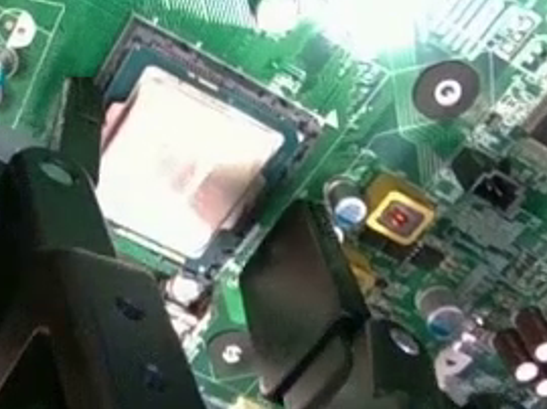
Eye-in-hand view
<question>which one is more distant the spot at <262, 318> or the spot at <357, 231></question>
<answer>It's the spot at <357, 231>.</answer>
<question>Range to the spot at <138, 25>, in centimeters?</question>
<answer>Close to 14.4 cm.</answer>
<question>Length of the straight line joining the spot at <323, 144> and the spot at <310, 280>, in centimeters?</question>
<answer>3.5 cm or so.</answer>
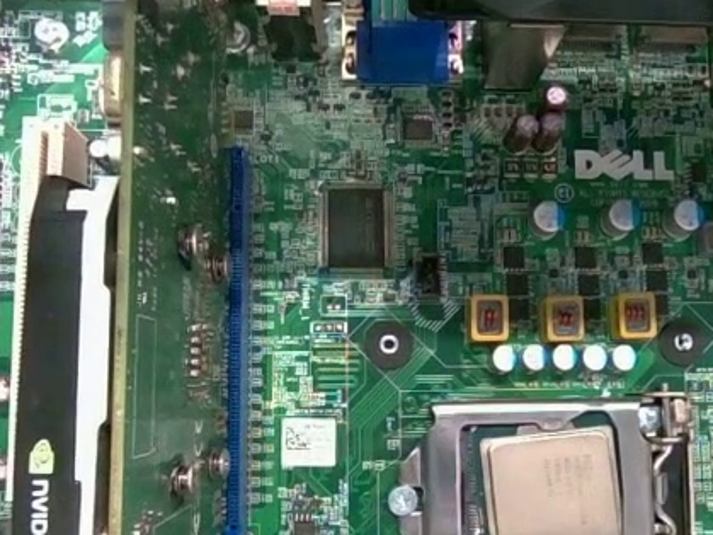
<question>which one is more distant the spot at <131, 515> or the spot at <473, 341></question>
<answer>It's the spot at <473, 341>.</answer>
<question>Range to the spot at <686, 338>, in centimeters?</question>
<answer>Close to 16.4 cm.</answer>
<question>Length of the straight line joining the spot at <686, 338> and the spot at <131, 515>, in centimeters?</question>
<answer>13.6 cm or so.</answer>
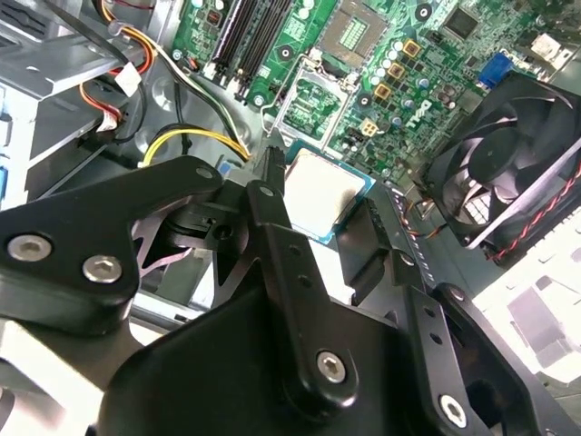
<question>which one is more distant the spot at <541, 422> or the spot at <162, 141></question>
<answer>It's the spot at <162, 141>.</answer>
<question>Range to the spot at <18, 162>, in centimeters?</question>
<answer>Close to 17.3 cm.</answer>
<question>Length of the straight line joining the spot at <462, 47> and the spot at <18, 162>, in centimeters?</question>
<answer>30.2 cm or so.</answer>
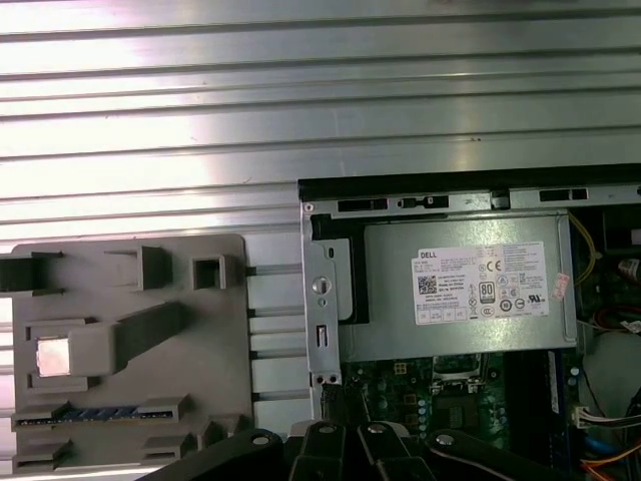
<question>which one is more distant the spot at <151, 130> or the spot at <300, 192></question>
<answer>It's the spot at <151, 130>.</answer>
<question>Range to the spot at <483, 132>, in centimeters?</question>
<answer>Close to 39.2 cm.</answer>
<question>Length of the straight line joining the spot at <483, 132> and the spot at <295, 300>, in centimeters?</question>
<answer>24.8 cm or so.</answer>
